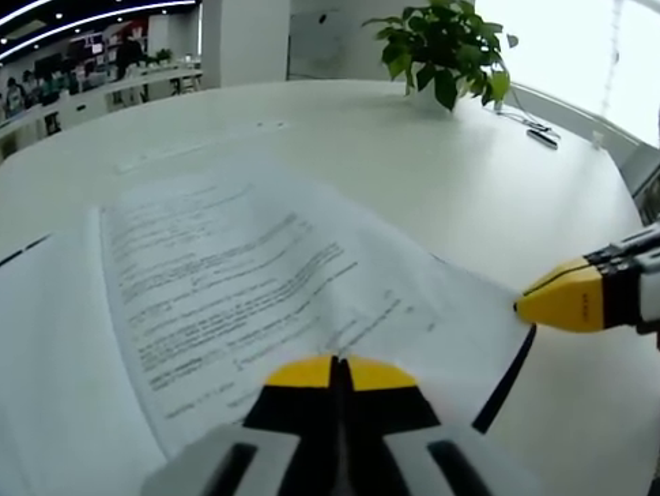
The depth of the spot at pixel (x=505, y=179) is 0.337 m.
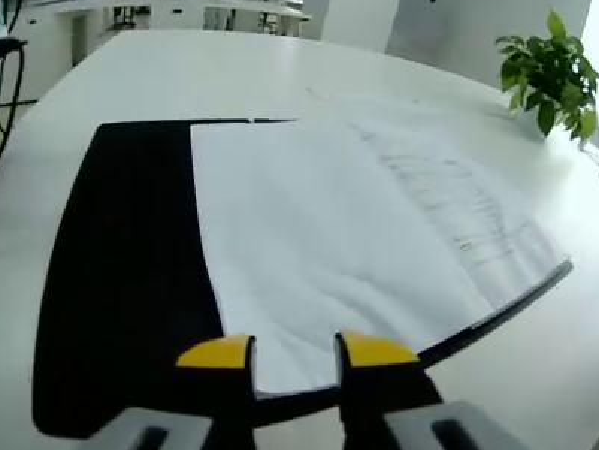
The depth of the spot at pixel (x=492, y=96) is 0.993 m.
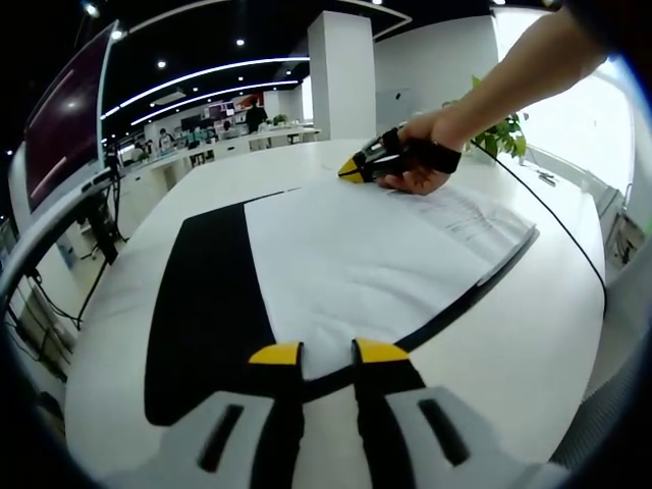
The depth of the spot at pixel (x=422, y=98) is 2.315 m.
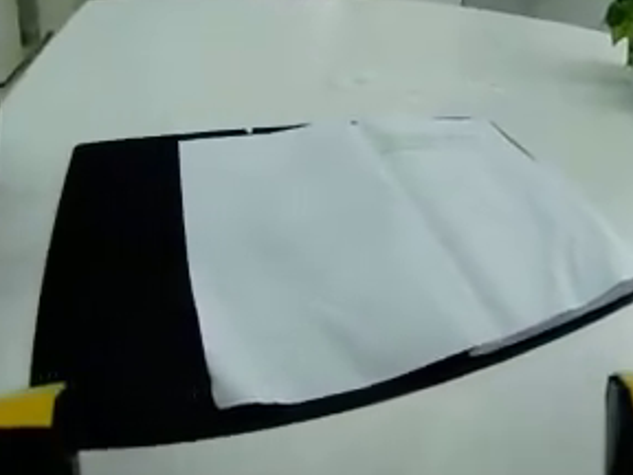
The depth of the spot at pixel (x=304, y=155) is 0.440 m.
